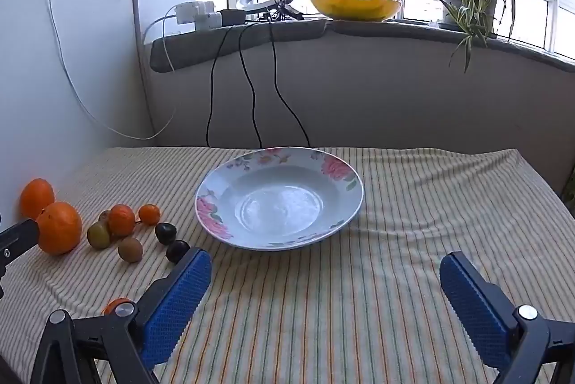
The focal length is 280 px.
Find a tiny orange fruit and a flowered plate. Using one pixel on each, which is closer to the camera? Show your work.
Tiny orange fruit: pixel (121, 218), depth ≈ 25.3 cm
Flowered plate: pixel (280, 198), depth ≈ 32.1 cm
Compare the depths: 25.3 < 32.1
Closer to the camera: tiny orange fruit
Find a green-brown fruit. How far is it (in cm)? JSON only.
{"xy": [128, 249], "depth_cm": 22.2}
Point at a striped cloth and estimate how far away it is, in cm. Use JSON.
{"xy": [330, 354], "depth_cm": 16.8}
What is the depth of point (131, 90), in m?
0.528
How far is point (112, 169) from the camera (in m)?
0.390
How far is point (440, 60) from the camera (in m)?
0.486
